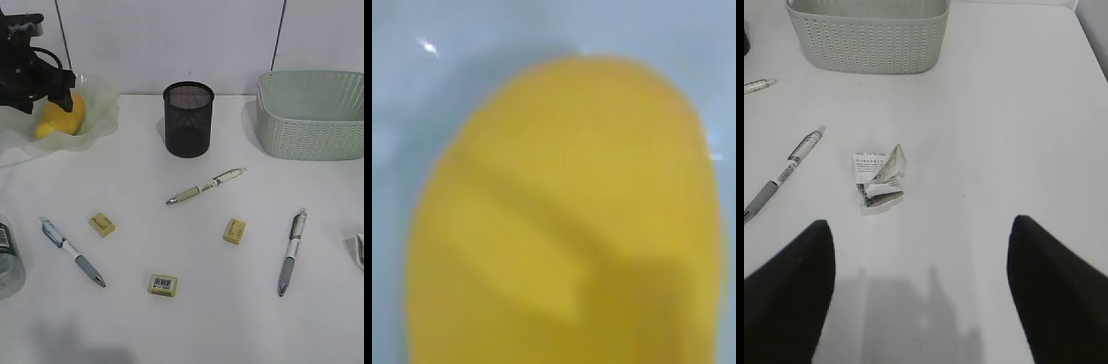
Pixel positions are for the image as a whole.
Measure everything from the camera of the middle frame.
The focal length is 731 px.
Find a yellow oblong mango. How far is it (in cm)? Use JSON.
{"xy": [560, 341], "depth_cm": 13.4}
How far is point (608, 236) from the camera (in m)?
0.14
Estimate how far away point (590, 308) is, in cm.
13.5
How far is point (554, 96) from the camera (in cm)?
14.5
